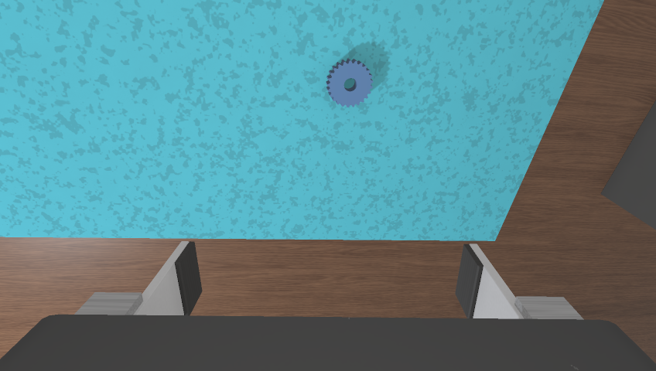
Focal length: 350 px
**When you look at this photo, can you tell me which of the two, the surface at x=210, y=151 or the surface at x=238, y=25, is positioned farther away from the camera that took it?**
surface at x=210, y=151

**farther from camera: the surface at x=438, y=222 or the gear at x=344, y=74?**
surface at x=438, y=222

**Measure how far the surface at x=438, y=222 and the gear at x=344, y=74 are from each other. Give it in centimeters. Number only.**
21.2

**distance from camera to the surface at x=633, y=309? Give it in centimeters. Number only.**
166.3

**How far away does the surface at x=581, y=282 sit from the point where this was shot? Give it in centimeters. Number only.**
149.9

